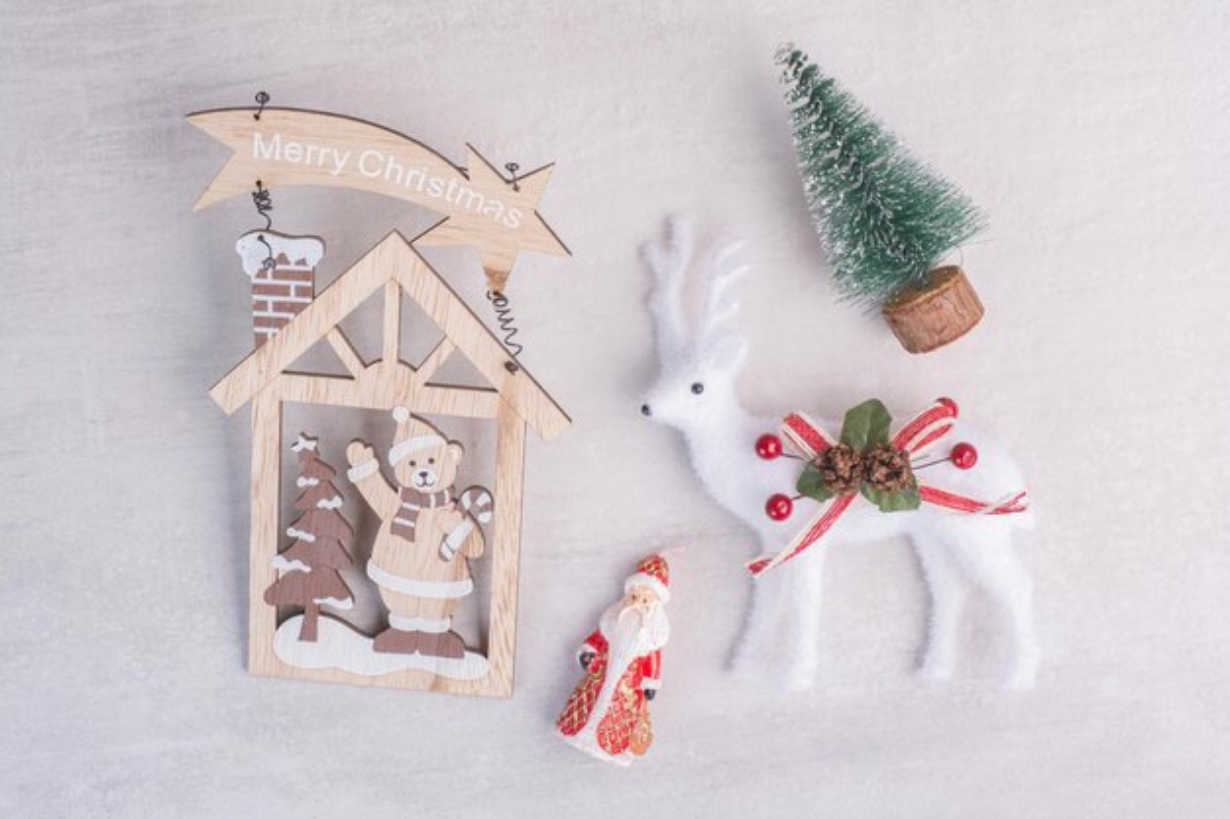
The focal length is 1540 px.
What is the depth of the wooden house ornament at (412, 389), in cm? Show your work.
Endpoints: (391, 231), (388, 687)
Real span ≈ 13.1 cm
Apparent span = sqrt((391 - 388)^2 + (687 - 231)^2) = 456 px
Distance from the camera = focal length * real span / apparent span = 1540 * 13.1 / 456 = 44.2 cm
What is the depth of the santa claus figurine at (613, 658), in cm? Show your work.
Endpoints: (660, 552), (597, 759)
Real span ≈ 6.3 cm
Apparent span = sqrt((660 - 597)^2 + (759 - 552)^2) = 216 px
Distance from the camera = focal length * real span / apparent span = 1540 * 6.3 / 216 = 44.9 cm
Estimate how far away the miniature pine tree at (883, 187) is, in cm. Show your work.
Endpoints: (780, 47), (967, 332)
Real span ≈ 9.3 cm
Apparent span = sqrt((967 - 780)^2 + (332 - 47)^2) = 341 px
Distance from the camera = focal length * real span / apparent span = 1540 * 9.3 / 341 = 42.0 cm
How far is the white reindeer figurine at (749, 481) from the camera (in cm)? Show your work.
Endpoints: (738, 242), (738, 674)
Real span ≈ 12.5 cm
Apparent span = 674 - 242 = 432 px
Distance from the camera = focal length * real span / apparent span = 1540 * 12.5 / 432 = 44.6 cm
